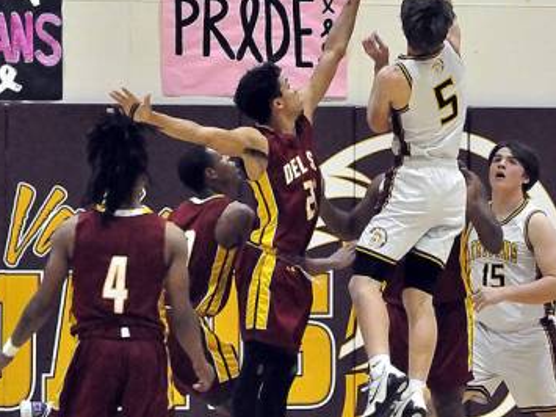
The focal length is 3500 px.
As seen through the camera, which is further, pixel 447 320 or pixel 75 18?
pixel 75 18

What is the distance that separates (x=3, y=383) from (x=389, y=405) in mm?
6780

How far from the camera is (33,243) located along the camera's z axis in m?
21.1

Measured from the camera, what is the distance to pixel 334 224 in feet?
52.6

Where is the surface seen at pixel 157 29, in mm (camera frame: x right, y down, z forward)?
(-738, -1097, 21421)

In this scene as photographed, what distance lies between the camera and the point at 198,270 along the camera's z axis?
15884mm

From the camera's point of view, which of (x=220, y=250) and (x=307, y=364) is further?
(x=307, y=364)

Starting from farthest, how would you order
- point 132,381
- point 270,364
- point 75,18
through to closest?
1. point 75,18
2. point 270,364
3. point 132,381

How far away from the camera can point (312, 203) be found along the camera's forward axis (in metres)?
15.4

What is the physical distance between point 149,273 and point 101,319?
243 millimetres

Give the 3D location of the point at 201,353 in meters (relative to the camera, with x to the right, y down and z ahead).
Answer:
(-0.29, 0.55, 13.21)

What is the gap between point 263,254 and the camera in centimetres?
1527

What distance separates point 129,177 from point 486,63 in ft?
30.3

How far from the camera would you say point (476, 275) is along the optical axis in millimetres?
17689

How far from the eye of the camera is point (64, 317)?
21.1 m

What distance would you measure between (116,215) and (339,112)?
28.3ft

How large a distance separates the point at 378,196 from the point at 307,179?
34 centimetres

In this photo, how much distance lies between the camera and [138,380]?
504 inches

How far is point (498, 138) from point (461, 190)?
6583 millimetres

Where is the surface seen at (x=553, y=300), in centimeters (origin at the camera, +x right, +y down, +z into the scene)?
(135, 45, 1709)

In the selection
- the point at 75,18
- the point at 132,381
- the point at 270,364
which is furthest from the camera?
the point at 75,18

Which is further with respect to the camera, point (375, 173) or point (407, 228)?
point (375, 173)

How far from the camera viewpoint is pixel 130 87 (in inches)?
842
